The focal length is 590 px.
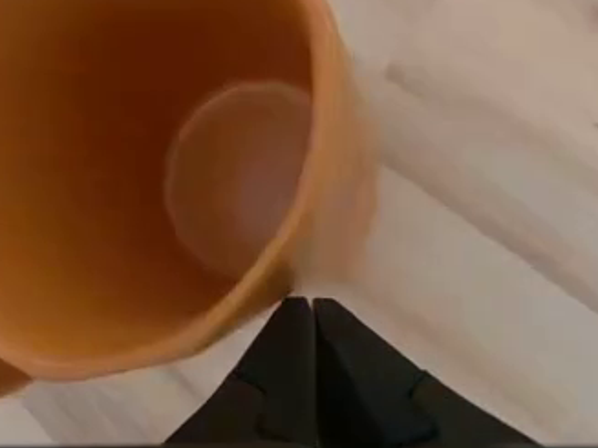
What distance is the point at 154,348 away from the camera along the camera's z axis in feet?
0.329

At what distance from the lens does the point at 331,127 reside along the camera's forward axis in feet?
0.318

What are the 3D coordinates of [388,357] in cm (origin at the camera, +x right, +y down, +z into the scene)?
(1.2, 1.8, 8.1)

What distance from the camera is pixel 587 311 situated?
6.36 inches

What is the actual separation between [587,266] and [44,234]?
0.460 ft

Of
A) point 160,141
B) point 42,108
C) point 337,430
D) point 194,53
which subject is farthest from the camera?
point 160,141

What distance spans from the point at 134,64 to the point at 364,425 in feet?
0.399

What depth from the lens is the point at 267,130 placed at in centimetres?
18.6

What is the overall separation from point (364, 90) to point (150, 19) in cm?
7.0

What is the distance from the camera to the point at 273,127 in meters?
0.185

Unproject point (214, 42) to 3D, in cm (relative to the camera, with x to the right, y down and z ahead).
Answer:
(-2.3, -5.0, 16.2)

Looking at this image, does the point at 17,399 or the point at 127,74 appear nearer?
the point at 127,74

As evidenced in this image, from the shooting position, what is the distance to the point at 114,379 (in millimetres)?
201

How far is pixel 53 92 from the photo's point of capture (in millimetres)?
144

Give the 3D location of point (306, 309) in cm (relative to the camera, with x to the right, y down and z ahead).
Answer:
(0.1, 1.4, 10.0)

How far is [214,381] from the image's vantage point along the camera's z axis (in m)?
0.191

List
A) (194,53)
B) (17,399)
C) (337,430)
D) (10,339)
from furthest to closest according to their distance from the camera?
1. (17,399)
2. (194,53)
3. (10,339)
4. (337,430)

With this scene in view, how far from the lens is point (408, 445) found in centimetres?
6.0

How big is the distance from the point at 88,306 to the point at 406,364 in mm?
80

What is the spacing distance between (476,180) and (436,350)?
0.164ft

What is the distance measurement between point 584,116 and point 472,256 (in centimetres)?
4.8

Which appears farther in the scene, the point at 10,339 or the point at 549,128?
the point at 549,128

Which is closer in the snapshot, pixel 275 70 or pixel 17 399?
pixel 275 70
